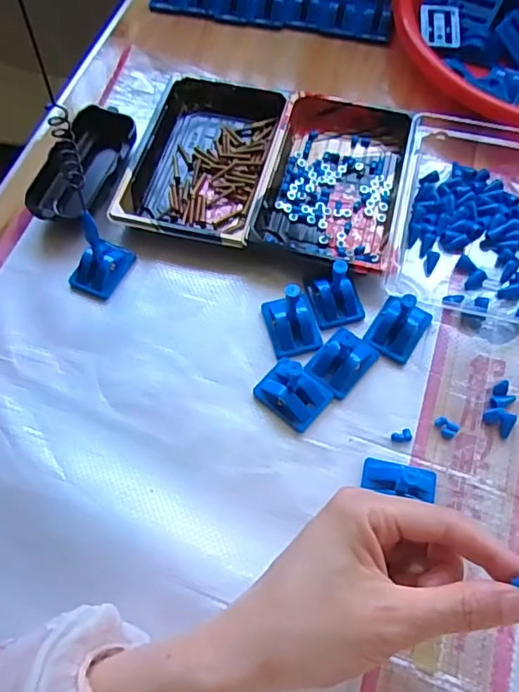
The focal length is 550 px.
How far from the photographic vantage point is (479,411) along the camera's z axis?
0.362 metres

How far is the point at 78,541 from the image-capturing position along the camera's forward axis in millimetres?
334

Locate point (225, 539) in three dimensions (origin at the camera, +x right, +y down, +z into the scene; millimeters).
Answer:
(-21, 117, 335)

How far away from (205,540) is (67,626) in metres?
0.099

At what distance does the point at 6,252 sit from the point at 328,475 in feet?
0.976

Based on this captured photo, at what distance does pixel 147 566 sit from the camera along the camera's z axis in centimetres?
32.7

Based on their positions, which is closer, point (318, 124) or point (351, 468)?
point (351, 468)

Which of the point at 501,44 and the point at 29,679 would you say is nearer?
the point at 29,679

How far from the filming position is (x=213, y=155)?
46.5 centimetres

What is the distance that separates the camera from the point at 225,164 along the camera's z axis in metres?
0.461

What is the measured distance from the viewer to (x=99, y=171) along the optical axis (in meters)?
0.462

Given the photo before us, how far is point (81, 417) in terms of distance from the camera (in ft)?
1.212

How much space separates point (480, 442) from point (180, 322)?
0.219 metres

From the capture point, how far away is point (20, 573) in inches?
12.98

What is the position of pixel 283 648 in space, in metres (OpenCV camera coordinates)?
(0.010, 0.123, 0.225)

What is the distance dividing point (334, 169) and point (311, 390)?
199 mm

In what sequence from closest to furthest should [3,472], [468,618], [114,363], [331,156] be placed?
[468,618] → [3,472] → [114,363] → [331,156]

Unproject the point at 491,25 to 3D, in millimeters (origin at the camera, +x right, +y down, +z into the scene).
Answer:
(212, -292, 504)

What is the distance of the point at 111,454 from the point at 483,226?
0.319 metres

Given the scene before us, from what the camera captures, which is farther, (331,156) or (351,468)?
(331,156)

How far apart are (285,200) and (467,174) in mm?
149

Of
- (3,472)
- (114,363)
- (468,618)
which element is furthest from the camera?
(114,363)

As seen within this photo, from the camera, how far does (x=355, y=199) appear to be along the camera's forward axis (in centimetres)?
44.1
